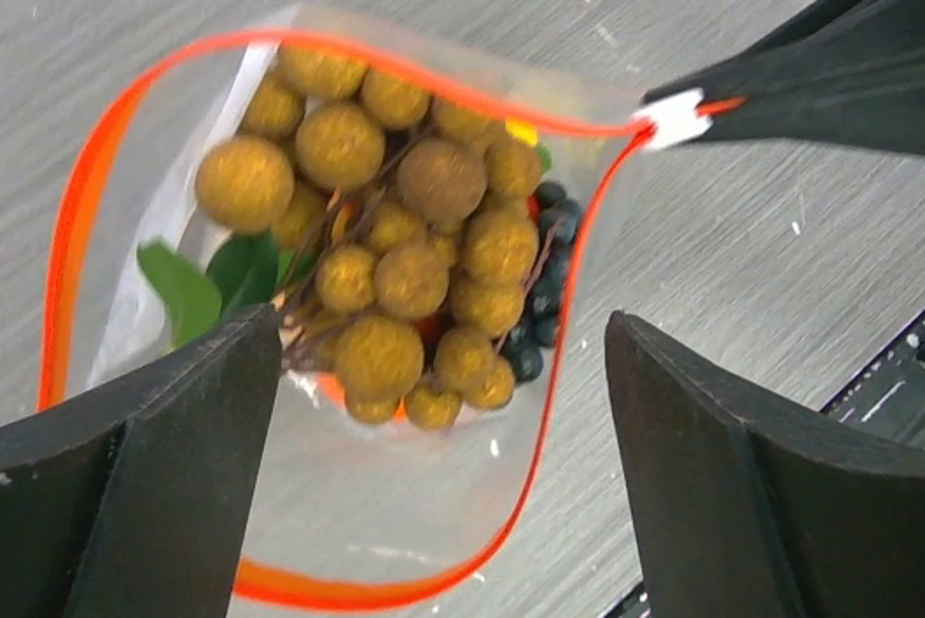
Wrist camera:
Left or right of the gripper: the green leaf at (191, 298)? Left, I think.
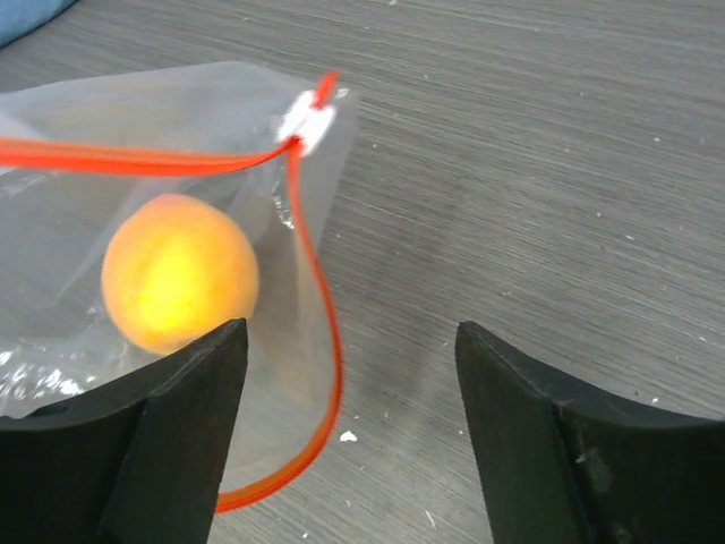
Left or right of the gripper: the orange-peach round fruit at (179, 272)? Left, I think.
